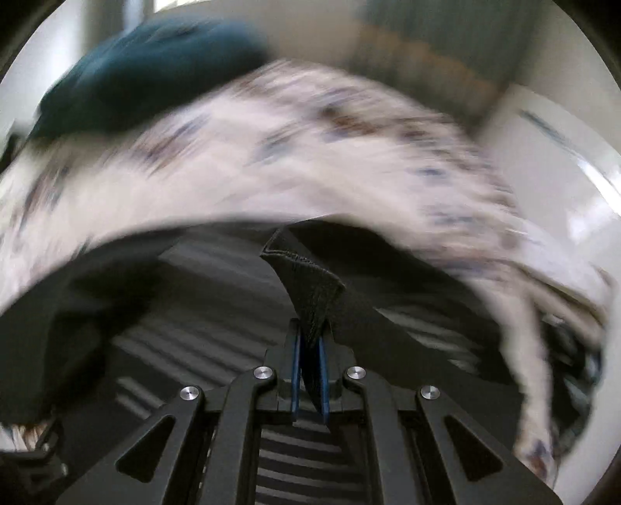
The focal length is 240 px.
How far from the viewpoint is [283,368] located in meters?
0.075

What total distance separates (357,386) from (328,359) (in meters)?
0.016

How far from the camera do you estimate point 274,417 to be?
60 mm

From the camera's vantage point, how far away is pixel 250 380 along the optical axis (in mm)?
68

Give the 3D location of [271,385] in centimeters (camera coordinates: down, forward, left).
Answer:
(3.8, 6.8, 1.3)

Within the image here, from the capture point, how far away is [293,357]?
0.081 metres

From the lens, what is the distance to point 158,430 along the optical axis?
0.042m

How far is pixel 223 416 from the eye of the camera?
0.051 m

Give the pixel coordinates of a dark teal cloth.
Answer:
[148, 78]

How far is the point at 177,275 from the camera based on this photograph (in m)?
0.144

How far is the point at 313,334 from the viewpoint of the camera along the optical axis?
9.6 centimetres

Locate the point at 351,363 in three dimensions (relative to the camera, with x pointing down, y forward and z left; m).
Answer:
(0.034, 0.077, -0.013)

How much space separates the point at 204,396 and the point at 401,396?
6.1 cm

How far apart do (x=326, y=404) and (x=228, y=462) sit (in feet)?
0.111
